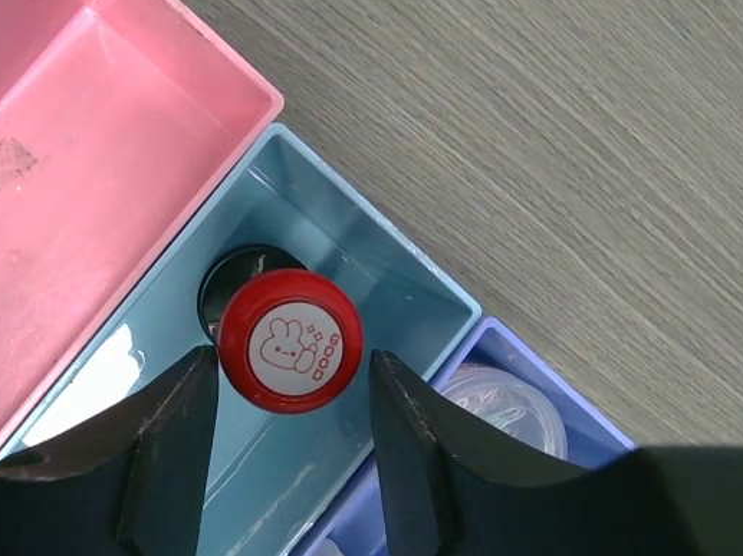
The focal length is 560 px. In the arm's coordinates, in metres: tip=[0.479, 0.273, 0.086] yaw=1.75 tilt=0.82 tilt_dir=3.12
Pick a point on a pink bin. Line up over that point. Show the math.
Pink bin: pixel (28, 164)
Where the gripper would land: (291, 360)
Gap right in the image ≈ -0.079 m
Gap up in the image ≈ 0.057 m
Image right, in the arm's axes = (cos(yaw), sin(yaw)) = (cos(1.75), sin(1.75)) = (-0.178, 0.984)
Image up, in the arm's axes = (-sin(yaw), cos(yaw)) = (-0.984, -0.178)
Move = gap right × image right + gap up × image up = -0.079 × (-0.178, 0.984) + 0.057 × (-0.984, -0.178) = (-0.042, -0.088) m
New position = tip + move = (0.479, 0.273) + (-0.042, -0.088) = (0.437, 0.185) m
Length of the move = √((-0.042)² + (-0.088)²) = 0.098 m
Lined up to begin with (within 0.02 m)? 0.098 ≥ 0.02, so no
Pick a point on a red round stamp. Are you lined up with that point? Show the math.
Red round stamp: pixel (288, 341)
Where the gripper would land: (291, 360)
Gap right in the image ≈ -0.005 m
Gap up in the image ≈ 0.008 m
Image right, in the arm's axes = (cos(yaw), sin(yaw)) = (cos(1.75), sin(1.75)) = (-0.178, 0.984)
Image up, in the arm's axes = (-sin(yaw), cos(yaw)) = (-0.984, -0.178)
Move = gap right × image right + gap up × image up = -0.005 × (-0.178, 0.984) + 0.008 × (-0.984, -0.178) = (-0.007, -0.006) m
New position = tip + move = (0.479, 0.273) + (-0.007, -0.006) = (0.472, 0.267) m
Length of the move = √((-0.007)² + (-0.006)²) = 0.009 m
Lined up (within 0.02 m)? 0.009 < 0.02, so yes
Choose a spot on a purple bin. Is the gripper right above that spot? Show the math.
Purple bin: pixel (595, 444)
Where the gripper would land: (291, 360)
Gap right in the image ≈ 0.097 m
Gap up in the image ≈ -0.031 m
Image right, in the arm's axes = (cos(yaw), sin(yaw)) = (cos(1.75), sin(1.75)) = (-0.178, 0.984)
Image up, in the arm's axes = (-sin(yaw), cos(yaw)) = (-0.984, -0.178)
Move = gap right × image right + gap up × image up = 0.097 × (-0.178, 0.984) + (-0.031) × (-0.984, -0.178) = (0.013, 0.101) m
New position = tip + move = (0.479, 0.273) + (0.013, 0.101) = (0.492, 0.374) m
Length of the move = √(0.013² + 0.101²) = 0.102 m
Lined up (within 0.02 m)? 0.102 ≥ 0.02, so no
